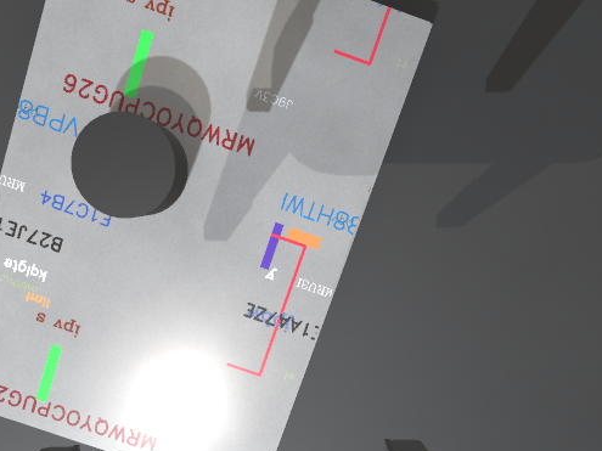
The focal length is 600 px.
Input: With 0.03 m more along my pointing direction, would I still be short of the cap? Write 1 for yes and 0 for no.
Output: 1
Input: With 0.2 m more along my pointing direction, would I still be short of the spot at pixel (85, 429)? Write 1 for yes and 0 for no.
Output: 0
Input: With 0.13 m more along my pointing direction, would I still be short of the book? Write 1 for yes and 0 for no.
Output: 0
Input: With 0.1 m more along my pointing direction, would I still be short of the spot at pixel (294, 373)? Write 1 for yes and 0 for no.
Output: 0
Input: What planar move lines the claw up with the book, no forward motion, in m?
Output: 0.017 to the left and 0.017 up
